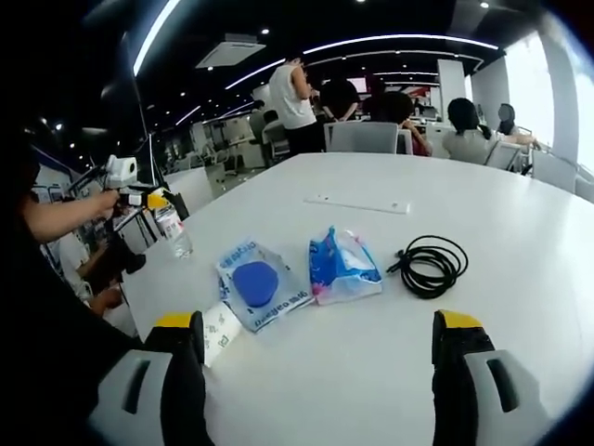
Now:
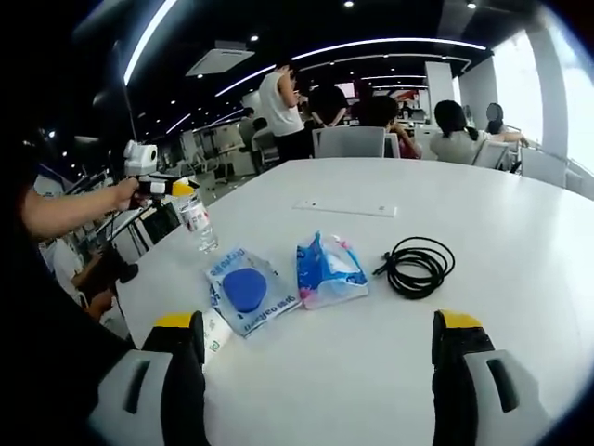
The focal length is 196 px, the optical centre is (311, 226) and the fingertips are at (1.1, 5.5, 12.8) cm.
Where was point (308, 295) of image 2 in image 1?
[321, 291]
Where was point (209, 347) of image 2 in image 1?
[217, 343]
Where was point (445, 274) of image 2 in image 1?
[459, 274]
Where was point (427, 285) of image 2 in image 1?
[440, 285]
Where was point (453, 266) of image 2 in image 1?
[466, 266]
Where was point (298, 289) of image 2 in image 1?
[310, 285]
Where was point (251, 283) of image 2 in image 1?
[261, 277]
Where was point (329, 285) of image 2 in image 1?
[343, 282]
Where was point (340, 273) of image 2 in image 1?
[355, 270]
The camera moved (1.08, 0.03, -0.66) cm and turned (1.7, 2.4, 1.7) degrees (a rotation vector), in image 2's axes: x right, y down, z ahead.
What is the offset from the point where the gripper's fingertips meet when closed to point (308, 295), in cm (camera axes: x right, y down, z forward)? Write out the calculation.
Same point in image 1: (321, 291)
Lens distortion: small
Without the rotation = (321, 291) rotated by (-1.7, -2.4, -1.7) degrees = (315, 297)
Disparity in x = 315 - 308 = 7 px, too small to triangulate
Depth by eye: about 28.7 cm
Right of the camera: about -0.5 cm
Down from the camera: about 10.4 cm
From the fingertips = (right, down, depth) - fingertips = (-0.5, 10.4, 28.7) - (1.1, 5.5, 12.8) = (-1.6, 4.9, 15.9) cm
Is that point where the fingertips would close? no
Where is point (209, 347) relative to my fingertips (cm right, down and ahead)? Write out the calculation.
Same point in image 1: (217, 343)
Lens distortion: too large to triangulate
Depth by eye: about 20.6 cm
Right of the camera: about -14.3 cm
Down from the camera: about 16.8 cm
From the fingertips = (right, down, depth) - fingertips = (-14.3, 16.8, 20.6) - (1.1, 5.5, 12.8) = (-15.4, 11.3, 7.8) cm
Is that point where the fingertips would close? no
